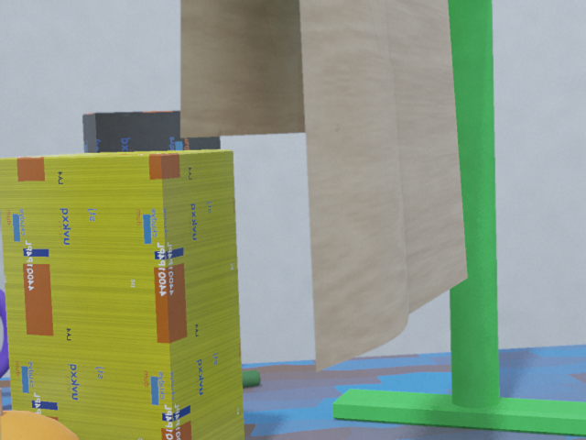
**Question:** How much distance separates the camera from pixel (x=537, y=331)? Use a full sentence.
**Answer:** The depth at pixel (x=537, y=331) is 2900 mm.

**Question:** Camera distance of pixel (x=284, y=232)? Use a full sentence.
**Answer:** From where the picture was taken, pixel (x=284, y=232) is about 3030 mm away.

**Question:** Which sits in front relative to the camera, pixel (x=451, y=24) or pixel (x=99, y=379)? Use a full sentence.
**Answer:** Of pixel (x=451, y=24) and pixel (x=99, y=379), the camera is closer to pixel (x=99, y=379).

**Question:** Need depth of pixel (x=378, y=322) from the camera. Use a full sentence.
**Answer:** From the lens, pixel (x=378, y=322) is about 310 mm away.

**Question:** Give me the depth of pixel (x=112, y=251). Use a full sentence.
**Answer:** From the viewpoint of this photo, pixel (x=112, y=251) is 455 mm away.

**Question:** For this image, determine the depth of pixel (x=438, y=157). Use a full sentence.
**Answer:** Pixel (x=438, y=157) appears at a camera distance of 402 mm.

